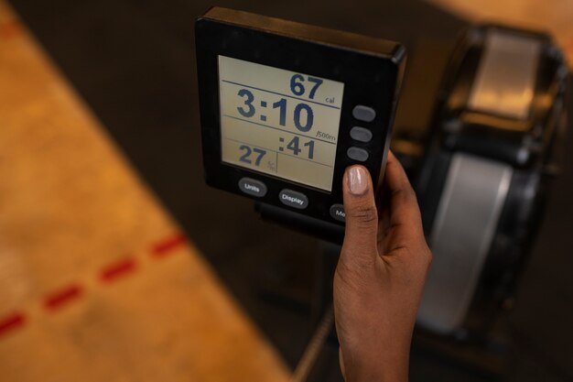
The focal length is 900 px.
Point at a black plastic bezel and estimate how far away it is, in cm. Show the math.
Position in the image: (305, 60)
Endpoints: (197, 54), (389, 127)
Apparent span = sqrt((389 - 197)^2 + (127 - 54)^2) = 205 px
Real span ≈ 14.1 cm
Depth = focal length * real span / apparent span = 900 * 14.1 / 205 = 61.9 cm
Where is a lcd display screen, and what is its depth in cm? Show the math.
Position in the image: (279, 121)
Endpoints: (219, 75), (333, 163)
Apparent span = sqrt((333 - 219)^2 + (163 - 75)^2) = 144 px
Real span ≈ 10.3 cm
Depth = focal length * real span / apparent span = 900 * 10.3 / 144 = 64.4 cm
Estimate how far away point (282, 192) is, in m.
0.678
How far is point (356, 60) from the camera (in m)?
0.594
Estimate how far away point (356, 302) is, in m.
0.671
